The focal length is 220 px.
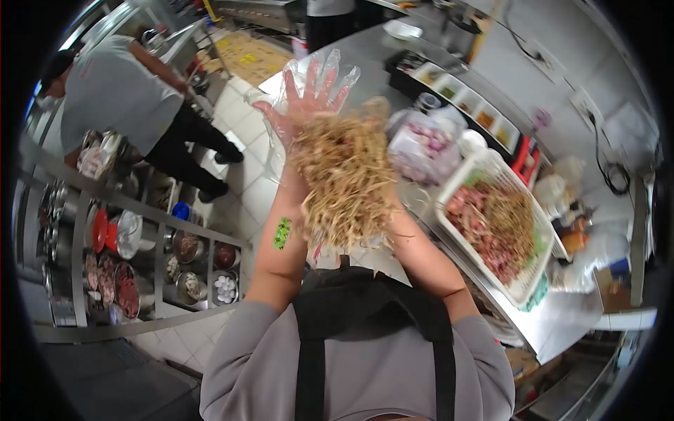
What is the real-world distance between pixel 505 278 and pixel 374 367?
1.410ft

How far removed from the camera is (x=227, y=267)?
3.581ft

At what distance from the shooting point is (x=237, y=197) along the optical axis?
1.397 m

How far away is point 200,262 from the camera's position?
0.832 meters

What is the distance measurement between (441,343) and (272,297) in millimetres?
233

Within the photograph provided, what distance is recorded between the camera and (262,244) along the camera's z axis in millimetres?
326

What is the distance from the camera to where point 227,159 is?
1403 mm

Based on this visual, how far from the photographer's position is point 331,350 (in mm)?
202

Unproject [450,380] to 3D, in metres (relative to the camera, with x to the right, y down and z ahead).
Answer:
(0.117, 0.175, 0.155)

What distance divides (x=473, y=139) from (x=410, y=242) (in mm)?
405

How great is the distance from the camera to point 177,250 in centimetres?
74.2

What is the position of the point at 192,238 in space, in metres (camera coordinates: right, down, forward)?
(-0.664, 0.104, 0.796)

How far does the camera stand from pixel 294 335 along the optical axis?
0.695ft

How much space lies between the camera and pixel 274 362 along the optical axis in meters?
0.172

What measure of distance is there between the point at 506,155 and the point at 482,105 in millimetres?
183

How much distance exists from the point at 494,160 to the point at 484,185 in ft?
0.239

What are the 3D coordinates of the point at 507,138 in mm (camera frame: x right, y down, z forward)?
(524, -243, 494)

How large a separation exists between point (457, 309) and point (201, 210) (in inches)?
64.73
